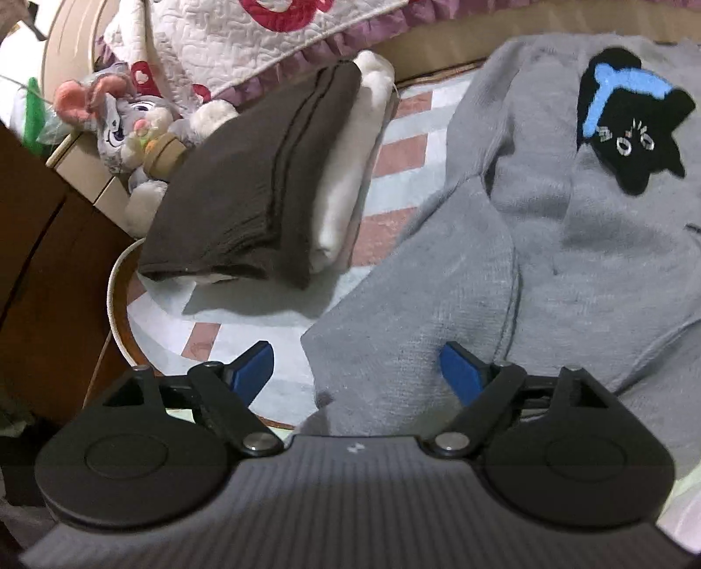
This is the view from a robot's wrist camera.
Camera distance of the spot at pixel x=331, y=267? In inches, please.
13.6

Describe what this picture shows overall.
A gripper with black and blue parts reaches over a bed-like surface with a checked cover. A grey garment with a black animal design lies on the right, and folded dark and white cloths are on the left. A plush toy and a quilted white cloth with a purple ruffled edge are behind them.

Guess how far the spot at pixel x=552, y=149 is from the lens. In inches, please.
10.2

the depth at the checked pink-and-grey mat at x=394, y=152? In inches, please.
16.0

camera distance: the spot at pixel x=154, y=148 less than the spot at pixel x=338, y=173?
Nope.

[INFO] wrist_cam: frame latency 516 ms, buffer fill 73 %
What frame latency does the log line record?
The log line records a frame latency of 516 ms.

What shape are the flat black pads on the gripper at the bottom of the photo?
Rounded, like discs

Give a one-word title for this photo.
Laundry

